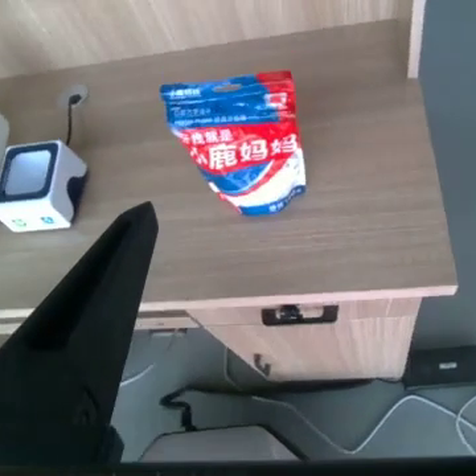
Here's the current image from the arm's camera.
(1) What's the camera's distance to the pouch? Answer in cm. Reply in plain English.
Solution: The camera depth at the pouch is 48.7 cm.
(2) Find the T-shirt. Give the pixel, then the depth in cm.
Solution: No T-shirt in view, so I can't say.
